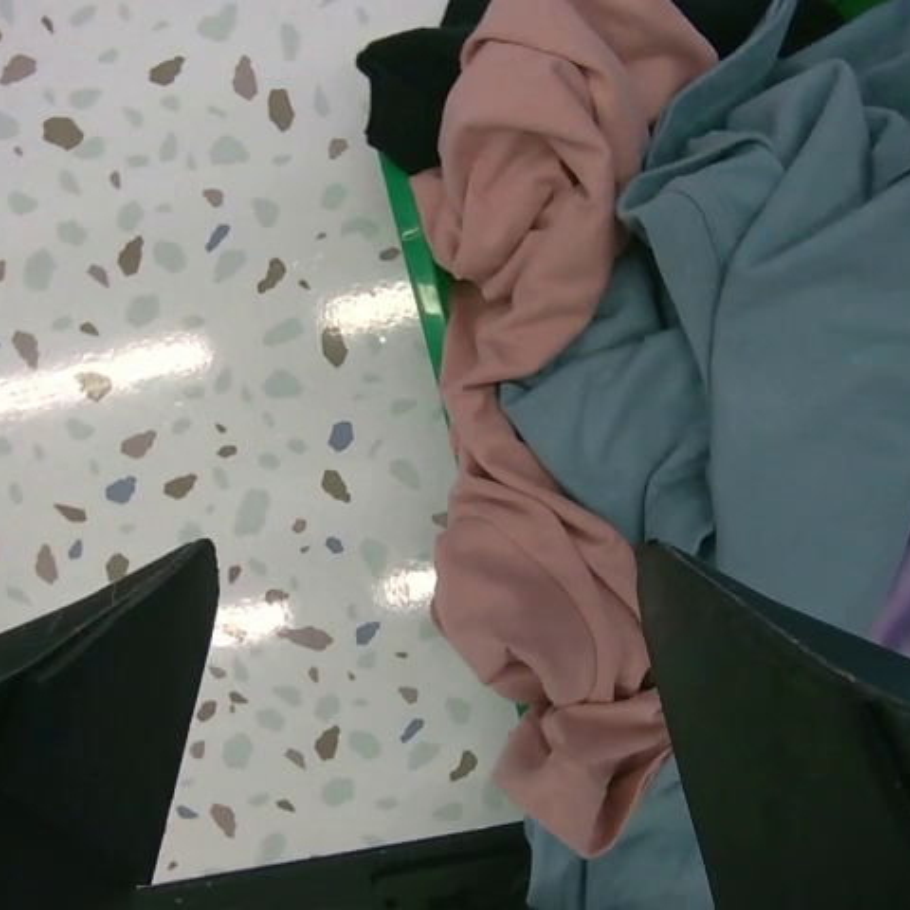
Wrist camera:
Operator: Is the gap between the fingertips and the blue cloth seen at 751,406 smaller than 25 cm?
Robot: Yes
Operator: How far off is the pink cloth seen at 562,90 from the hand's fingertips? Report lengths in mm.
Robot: Approximately 171 mm
